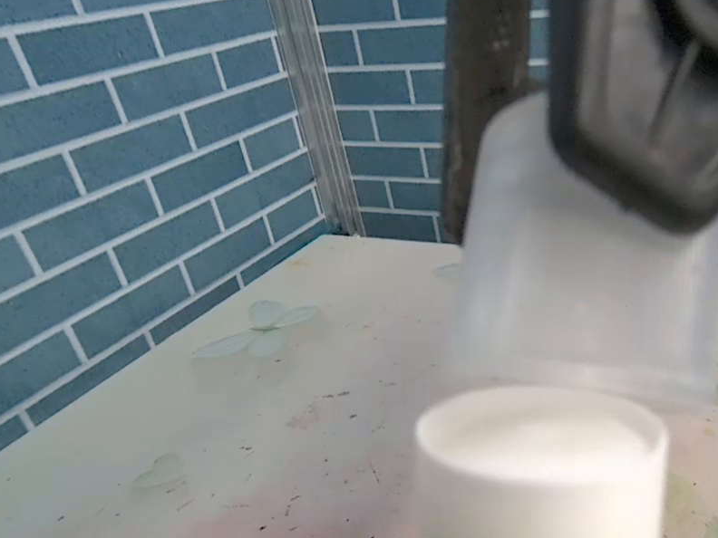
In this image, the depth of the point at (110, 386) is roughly 23.6 inches.
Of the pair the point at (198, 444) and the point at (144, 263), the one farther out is the point at (144, 263).
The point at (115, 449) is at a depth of 20.1 inches.
